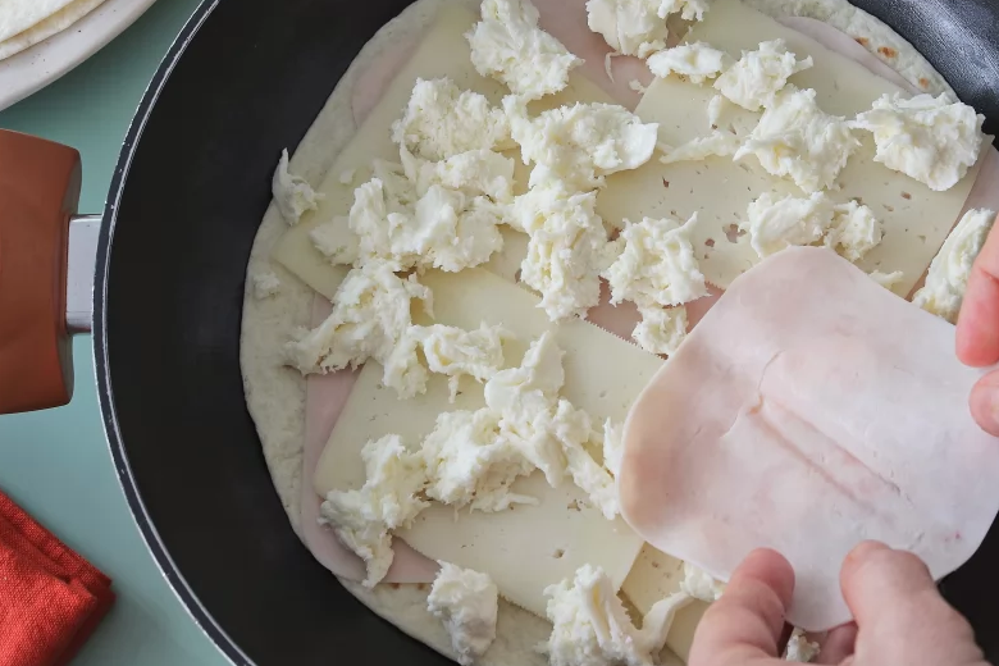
Looking at this photo, what's the depth of the crumbled cream cheese @ [602, 628] in mm?
Answer:
350
At what distance from the camera does the flour tortilla @ [296, 297] appear in mm?
Answer:
386
Say how far the yellow cheese slice @ [748, 182] is from the crumbled cream cheese @ [602, 628]. In mm, please.
Answer:
128
How far back from the lens is the yellow cheese slice @ [748, 182] in mm?
Answer:
394
what is distance of the pink ham piece @ [811, 432] to the camera
In mm, please.
Answer:
359
What's the range from the camera to point [237, 564] in mm?
Answer:
352
Distance from camera to point [361, 361]: does it exceed 600 mm?
Answer:
No
Give the depth of point [334, 176] relative to the camera. In mm, please.
Answer:
392
